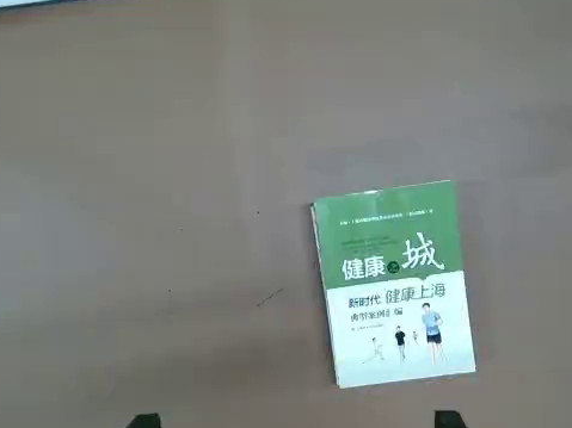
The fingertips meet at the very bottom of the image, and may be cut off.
the green book forward offset from the gripper tips along the tool axis: 418 millimetres
sideways move to the green book: Right 90 millimetres
